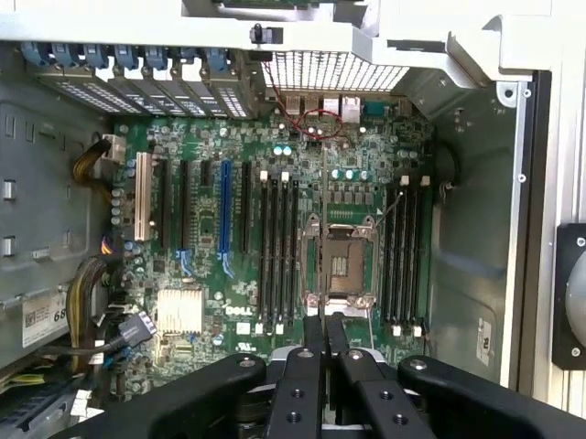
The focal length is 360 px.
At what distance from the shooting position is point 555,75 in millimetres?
206

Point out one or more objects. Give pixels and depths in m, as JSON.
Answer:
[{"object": "socket", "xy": [348, 265], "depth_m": 0.362}]

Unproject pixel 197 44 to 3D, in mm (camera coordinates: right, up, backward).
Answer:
(-55, 104, -207)

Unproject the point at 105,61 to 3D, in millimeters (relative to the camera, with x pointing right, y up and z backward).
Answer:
(-125, 109, -240)

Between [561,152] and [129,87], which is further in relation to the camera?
[129,87]

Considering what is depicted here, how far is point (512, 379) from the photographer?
0.218 metres

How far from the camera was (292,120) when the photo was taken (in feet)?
1.156

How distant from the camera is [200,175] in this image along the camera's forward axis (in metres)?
0.356

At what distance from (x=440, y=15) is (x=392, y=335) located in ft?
1.094

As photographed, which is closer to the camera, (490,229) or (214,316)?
(490,229)

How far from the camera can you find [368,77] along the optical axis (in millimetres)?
274

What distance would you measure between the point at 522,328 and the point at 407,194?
16.9 centimetres

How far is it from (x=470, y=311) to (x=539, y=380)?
7.8cm

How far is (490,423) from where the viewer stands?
0.083 meters

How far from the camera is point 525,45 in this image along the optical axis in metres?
0.205

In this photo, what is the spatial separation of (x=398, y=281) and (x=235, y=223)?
173 millimetres

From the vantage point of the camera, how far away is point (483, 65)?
0.210 meters

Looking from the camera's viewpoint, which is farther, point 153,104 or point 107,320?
point 107,320
